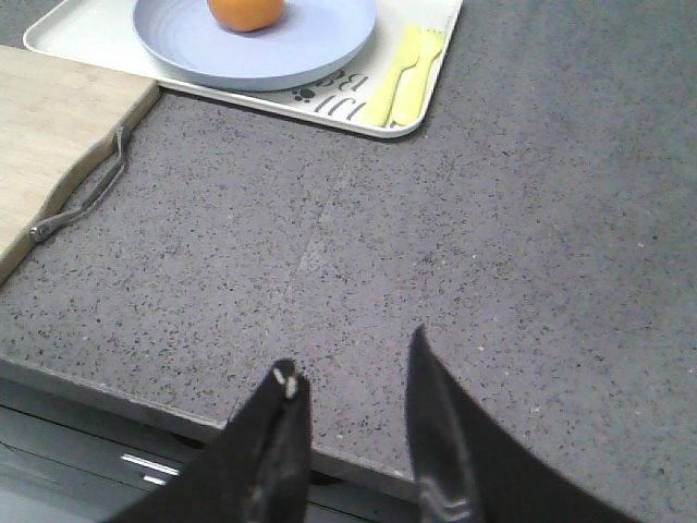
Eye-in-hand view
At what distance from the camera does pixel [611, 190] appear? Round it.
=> 0.42 m or so.
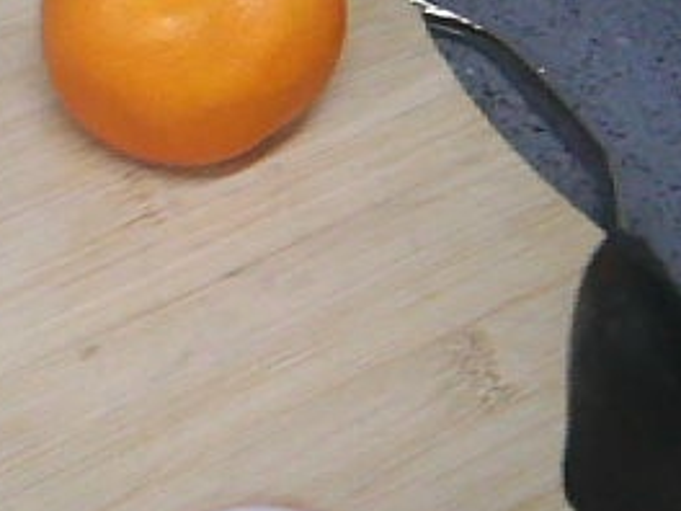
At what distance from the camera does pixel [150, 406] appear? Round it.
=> 0.28 m or so.
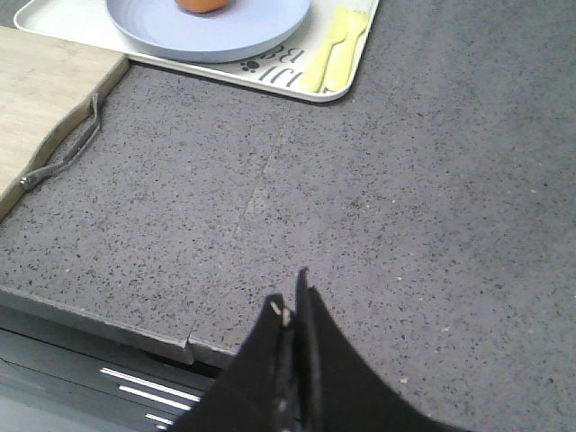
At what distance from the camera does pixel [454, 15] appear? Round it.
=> 0.55 m or so.
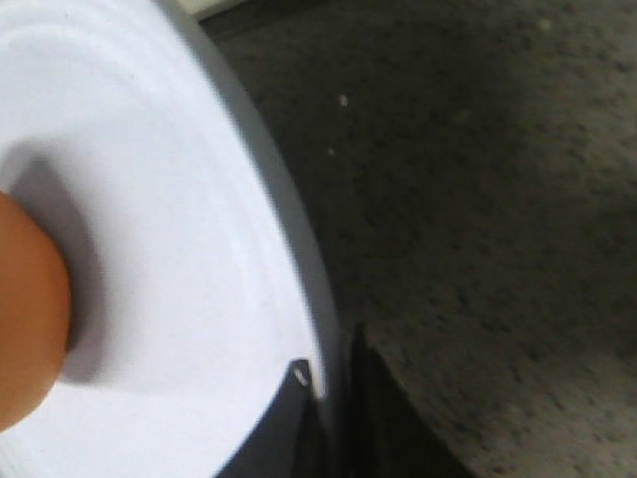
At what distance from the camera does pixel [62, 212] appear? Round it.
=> 0.17 m or so.
